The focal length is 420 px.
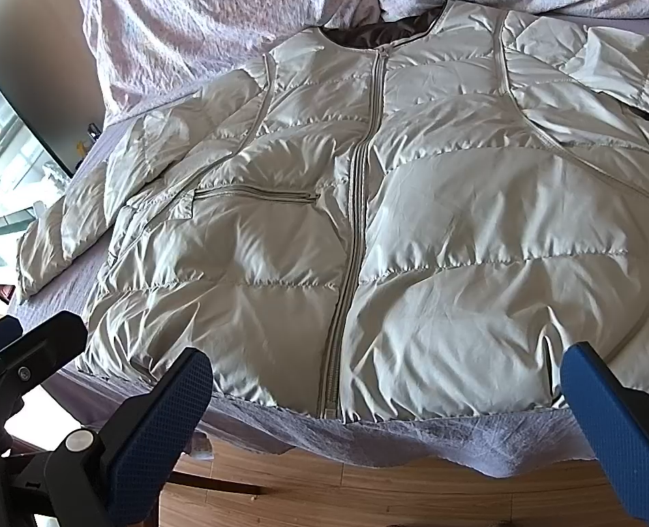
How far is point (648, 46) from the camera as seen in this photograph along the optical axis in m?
0.301

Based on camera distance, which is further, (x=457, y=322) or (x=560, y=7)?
(x=560, y=7)

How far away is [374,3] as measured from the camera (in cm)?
52.3

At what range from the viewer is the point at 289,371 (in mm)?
264

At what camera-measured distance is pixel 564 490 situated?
724 millimetres

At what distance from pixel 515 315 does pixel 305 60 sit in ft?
1.451

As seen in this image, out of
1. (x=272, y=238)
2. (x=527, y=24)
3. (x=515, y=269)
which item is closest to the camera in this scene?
(x=515, y=269)

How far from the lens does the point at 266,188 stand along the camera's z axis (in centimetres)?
37.7

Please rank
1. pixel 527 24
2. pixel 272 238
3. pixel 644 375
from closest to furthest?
pixel 644 375
pixel 272 238
pixel 527 24

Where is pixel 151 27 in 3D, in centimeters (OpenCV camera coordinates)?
(-31.8, -39.5, 60.3)

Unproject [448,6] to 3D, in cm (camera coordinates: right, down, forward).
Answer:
(15.5, -34.1, 46.5)

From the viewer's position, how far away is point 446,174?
0.954ft

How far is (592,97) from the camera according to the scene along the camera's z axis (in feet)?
0.963

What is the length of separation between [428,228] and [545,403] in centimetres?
13.9

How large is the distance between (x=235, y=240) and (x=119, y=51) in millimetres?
576

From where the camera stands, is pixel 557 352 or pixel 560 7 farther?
pixel 560 7

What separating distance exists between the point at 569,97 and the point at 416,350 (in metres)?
0.271

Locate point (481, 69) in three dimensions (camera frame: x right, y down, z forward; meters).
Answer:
(0.162, -0.204, 0.387)

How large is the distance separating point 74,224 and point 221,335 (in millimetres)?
377

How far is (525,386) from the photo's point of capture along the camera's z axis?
19.7cm

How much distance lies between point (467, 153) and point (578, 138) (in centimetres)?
9.3

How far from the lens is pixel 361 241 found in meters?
0.327

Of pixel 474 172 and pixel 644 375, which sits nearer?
pixel 644 375
